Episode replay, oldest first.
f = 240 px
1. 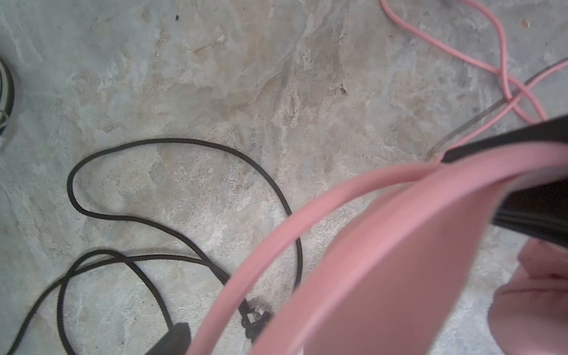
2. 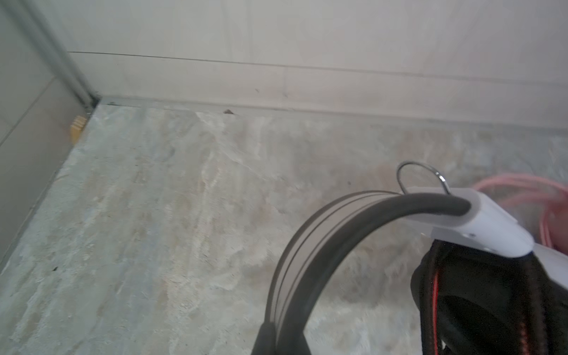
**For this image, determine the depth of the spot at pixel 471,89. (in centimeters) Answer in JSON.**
{"answer_cm": 45.6}

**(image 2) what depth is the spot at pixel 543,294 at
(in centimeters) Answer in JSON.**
{"answer_cm": 9.9}

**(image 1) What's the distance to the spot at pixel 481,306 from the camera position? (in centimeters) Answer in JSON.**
{"answer_cm": 21.7}

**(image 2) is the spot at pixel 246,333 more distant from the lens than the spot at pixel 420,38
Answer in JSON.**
{"answer": false}

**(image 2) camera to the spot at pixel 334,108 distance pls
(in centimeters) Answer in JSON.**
{"answer_cm": 50.0}

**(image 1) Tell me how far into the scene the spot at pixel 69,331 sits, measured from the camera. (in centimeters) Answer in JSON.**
{"answer_cm": 21.8}

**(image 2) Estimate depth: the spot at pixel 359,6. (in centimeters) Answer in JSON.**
{"answer_cm": 36.4}

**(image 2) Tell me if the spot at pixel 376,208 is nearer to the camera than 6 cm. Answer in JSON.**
{"answer": false}

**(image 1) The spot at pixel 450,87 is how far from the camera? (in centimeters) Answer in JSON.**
{"answer_cm": 23.7}

